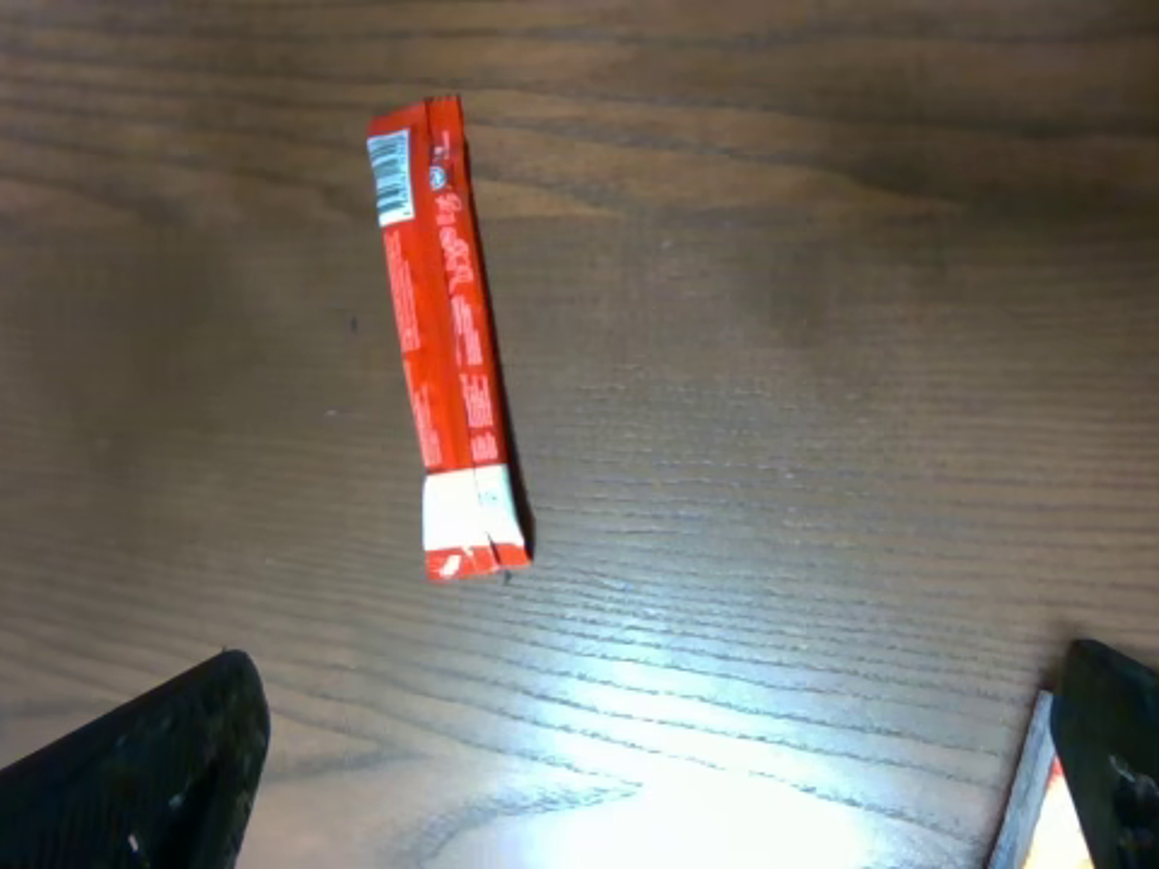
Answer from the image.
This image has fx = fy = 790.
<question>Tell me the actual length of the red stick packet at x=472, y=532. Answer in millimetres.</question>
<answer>156 millimetres.</answer>
